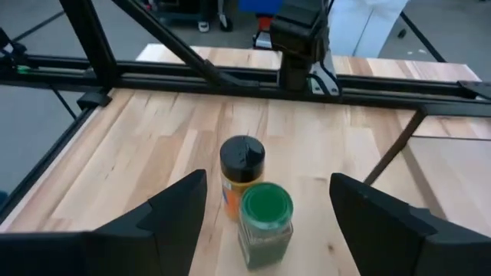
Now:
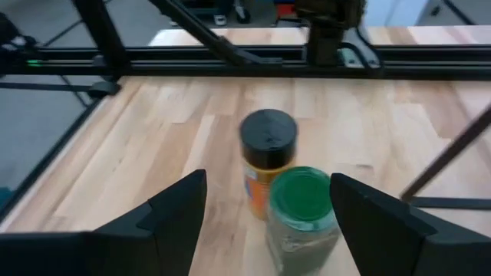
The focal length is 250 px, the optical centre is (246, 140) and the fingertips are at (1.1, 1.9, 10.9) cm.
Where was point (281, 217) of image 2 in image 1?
[249, 220]
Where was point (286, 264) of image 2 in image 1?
[251, 255]
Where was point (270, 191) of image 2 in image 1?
[241, 200]
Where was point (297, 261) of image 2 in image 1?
[260, 251]
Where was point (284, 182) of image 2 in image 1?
[252, 194]
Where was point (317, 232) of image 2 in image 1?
[274, 230]
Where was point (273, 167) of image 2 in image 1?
[245, 181]
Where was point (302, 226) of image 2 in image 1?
[263, 226]
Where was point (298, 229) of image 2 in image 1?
[260, 229]
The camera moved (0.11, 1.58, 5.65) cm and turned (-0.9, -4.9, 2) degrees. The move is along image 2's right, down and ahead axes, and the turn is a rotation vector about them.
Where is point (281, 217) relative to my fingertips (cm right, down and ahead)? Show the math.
Match in image 1: (249, 220)
Lens distortion: small
With the camera's turn undone = (249, 220) rotated by (0.9, 4.9, -2) degrees = (273, 216)
Disparity in x = 273 - 281 = -8 px, too small to triangulate
Depth ≈ 14.5 cm
Right of the camera = (x - centre x) · depth / focal length = (281 - 246) · 14.5 / 250 = 2.0 cm
Down from the camera = (y - centre y) · depth / focal length = (217 - 140) · 14.5 / 250 = 4.5 cm
From the fingertips = (right, down, depth) - fingertips = (2.0, 4.5, 14.5) - (1.1, 1.9, 10.9) = (0.9, 2.6, 3.6) cm
If I closed now, would that point be between the fingertips? no
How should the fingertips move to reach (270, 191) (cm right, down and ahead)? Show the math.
Match in image 1: (241, 200)
Lens distortion: small
With the camera's turn undone = (241, 200) rotated by (0.9, 4.9, -2) degrees = (264, 196)
Disparity in x = 264 - 270 = -6 px, too small to triangulate
Depth ≈ 15.7 cm
Right of the camera = (x - centre x) · depth / focal length = (270 - 246) · 15.7 / 250 = 1.5 cm
Down from the camera = (y - centre y) · depth / focal length = (191 - 140) · 15.7 / 250 = 3.2 cm
From the fingertips = (right, down, depth) - fingertips = (1.5, 3.2, 15.7) - (1.1, 1.9, 10.9) = (0.4, 1.3, 4.8) cm
If I closed now, would that point be between the fingertips? no
